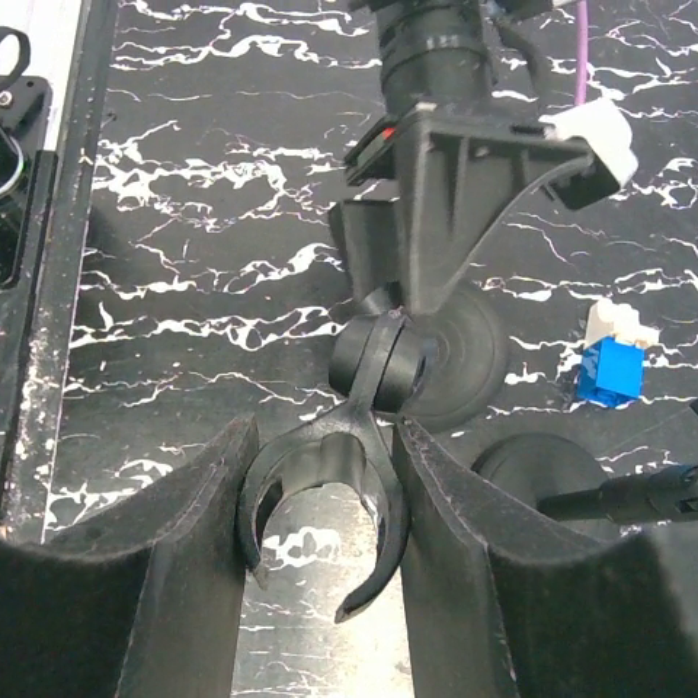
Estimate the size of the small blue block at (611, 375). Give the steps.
Physical size: about 4.7 cm
Endpoints: (605, 404), (618, 343)
Apparent size = sqrt((618 - 605)^2 + (404 - 343)^2) = 62 px
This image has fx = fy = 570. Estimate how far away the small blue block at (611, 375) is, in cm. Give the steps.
Depth = focal length * physical size / apparent size = 570 * 4.7 / 62 = 43.2 cm
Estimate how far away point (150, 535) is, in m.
0.074
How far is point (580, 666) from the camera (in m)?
0.044
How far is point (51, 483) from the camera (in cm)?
39.8
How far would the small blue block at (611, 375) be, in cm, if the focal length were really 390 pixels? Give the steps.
Depth = focal length * physical size / apparent size = 390 * 4.7 / 62 = 29.6 cm
